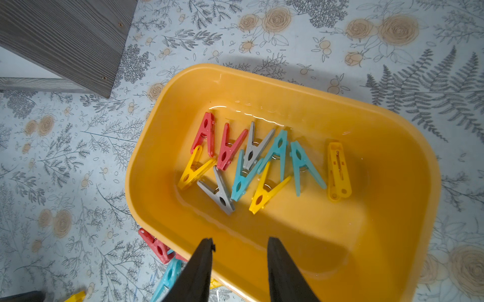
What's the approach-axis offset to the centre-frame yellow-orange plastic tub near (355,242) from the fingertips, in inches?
About 1.9 inches, forward only.
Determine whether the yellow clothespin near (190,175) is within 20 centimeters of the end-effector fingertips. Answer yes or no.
yes
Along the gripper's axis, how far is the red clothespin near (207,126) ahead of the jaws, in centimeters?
The red clothespin near (207,126) is 14.9 centimeters ahead.
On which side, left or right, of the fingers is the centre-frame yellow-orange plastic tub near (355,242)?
Should be right.
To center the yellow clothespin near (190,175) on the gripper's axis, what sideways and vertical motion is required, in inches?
It's 2.5 inches left and 1.3 inches down.
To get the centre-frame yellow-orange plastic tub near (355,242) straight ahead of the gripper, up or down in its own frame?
Shift down.
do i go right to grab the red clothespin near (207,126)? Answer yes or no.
no
